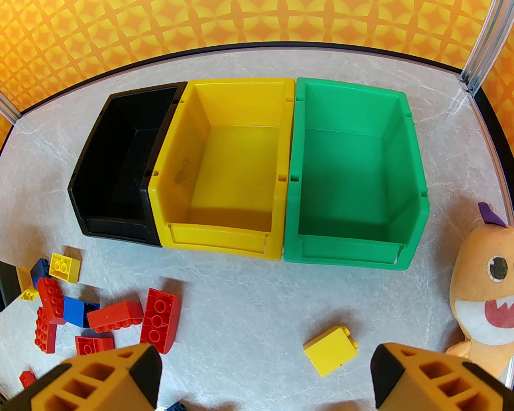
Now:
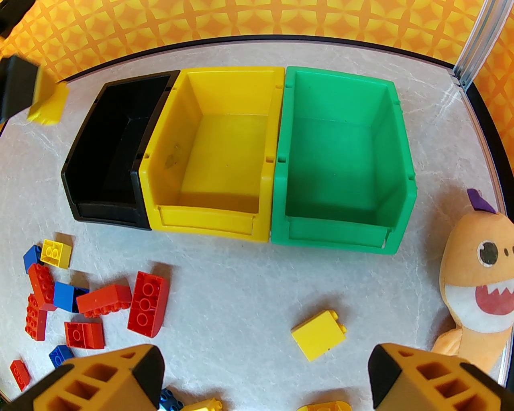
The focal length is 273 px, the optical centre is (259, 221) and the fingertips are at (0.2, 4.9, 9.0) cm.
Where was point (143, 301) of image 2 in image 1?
[155, 318]
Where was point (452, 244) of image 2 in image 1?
[463, 259]
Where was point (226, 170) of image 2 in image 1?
[237, 185]
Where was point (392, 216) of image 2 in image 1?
[404, 232]
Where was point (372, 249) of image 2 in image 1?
[383, 265]
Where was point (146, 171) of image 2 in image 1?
[156, 189]
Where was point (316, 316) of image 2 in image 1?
[328, 331]
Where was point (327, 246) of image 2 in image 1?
[340, 263]
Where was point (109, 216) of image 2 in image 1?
[118, 232]
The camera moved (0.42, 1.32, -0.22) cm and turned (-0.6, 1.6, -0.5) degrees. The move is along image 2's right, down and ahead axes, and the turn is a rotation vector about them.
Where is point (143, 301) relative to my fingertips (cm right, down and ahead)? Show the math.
Same point in image 1: (155, 318)
Lens distortion: too large to triangulate
Depth ≈ 24.8 cm
Right of the camera ≈ -11.8 cm
Down from the camera ≈ 8.2 cm
Offset = (right, down, depth) - fingertips = (-11.8, 8.2, 24.8) - (0.2, 4.9, 9.0) = (-12.0, 3.3, 15.8) cm
Would closing now pinch that exact spot? no
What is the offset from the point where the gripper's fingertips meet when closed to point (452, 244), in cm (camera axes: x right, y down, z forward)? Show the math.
Same point in image 1: (463, 259)
Lens distortion: too large to triangulate
Depth ≈ 20.5 cm
Right of the camera ≈ 18.2 cm
Down from the camera ≈ 2.2 cm
Offset = (right, down, depth) - fingertips = (18.2, 2.2, 20.5) - (0.2, 4.9, 9.0) = (18.0, -2.7, 11.5) cm
Would closing now pinch that exact spot? no
